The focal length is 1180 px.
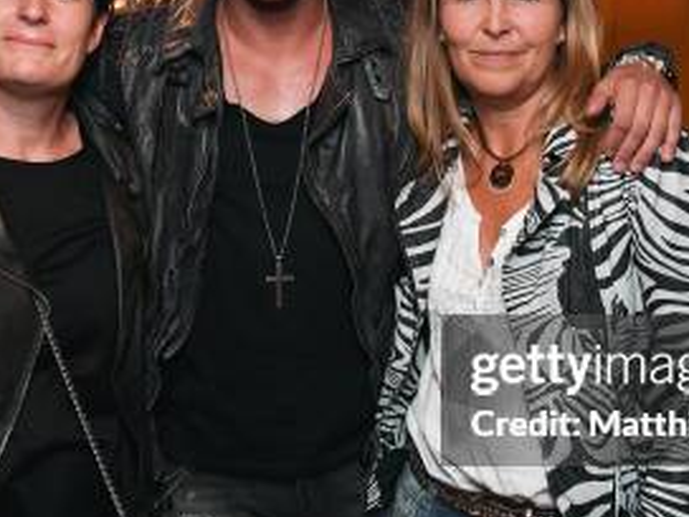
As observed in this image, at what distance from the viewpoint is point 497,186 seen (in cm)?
160

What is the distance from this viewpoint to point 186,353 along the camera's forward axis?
6.13ft

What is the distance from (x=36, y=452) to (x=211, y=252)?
44 centimetres

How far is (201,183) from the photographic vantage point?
181cm

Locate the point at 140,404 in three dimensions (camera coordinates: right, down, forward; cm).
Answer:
(-30, 21, 173)

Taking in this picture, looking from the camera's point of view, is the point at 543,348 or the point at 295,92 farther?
the point at 295,92

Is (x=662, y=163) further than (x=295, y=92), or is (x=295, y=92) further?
(x=295, y=92)

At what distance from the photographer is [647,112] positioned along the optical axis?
144 cm

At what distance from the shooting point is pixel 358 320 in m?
1.84

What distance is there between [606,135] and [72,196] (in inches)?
28.1

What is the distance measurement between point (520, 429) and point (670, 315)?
0.24 m

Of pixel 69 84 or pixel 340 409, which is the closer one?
pixel 69 84

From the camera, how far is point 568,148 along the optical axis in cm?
150

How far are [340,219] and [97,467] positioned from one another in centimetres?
52

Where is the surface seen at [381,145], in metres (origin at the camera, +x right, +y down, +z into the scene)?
(0.06, -0.18, 1.84)

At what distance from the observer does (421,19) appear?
1.72 meters

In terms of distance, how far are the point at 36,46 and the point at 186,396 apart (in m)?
0.65

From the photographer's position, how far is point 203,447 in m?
1.89

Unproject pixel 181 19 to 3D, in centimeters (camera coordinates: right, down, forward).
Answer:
(-27, -39, 192)

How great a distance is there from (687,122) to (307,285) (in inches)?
33.7

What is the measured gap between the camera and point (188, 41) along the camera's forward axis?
6.12 feet
